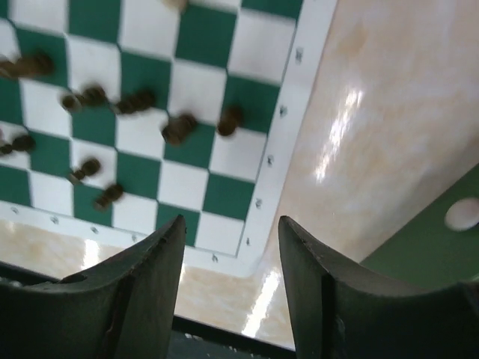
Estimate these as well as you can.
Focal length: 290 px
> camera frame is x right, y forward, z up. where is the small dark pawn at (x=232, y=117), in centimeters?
(-0.5, 18.8, 4.1)
